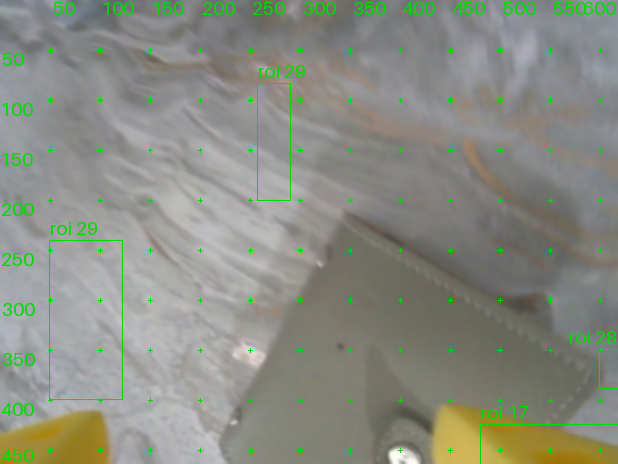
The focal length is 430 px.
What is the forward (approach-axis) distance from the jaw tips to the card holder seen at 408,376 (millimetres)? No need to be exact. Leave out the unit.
32
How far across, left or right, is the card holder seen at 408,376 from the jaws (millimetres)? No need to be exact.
right: 41
